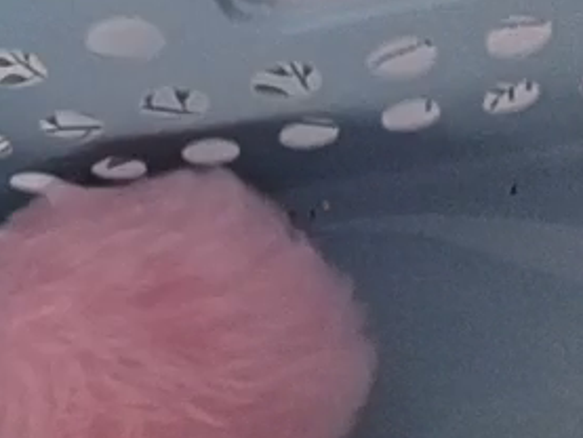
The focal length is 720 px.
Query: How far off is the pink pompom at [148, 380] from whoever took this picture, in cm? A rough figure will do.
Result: 8 cm
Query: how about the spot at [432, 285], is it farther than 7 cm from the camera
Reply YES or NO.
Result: YES
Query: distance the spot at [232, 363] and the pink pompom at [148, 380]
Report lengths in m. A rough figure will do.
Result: 0.01 m
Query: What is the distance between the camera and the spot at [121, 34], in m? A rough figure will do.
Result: 0.07 m
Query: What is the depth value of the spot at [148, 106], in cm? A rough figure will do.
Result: 9 cm
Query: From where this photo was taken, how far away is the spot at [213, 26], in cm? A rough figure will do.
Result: 7 cm
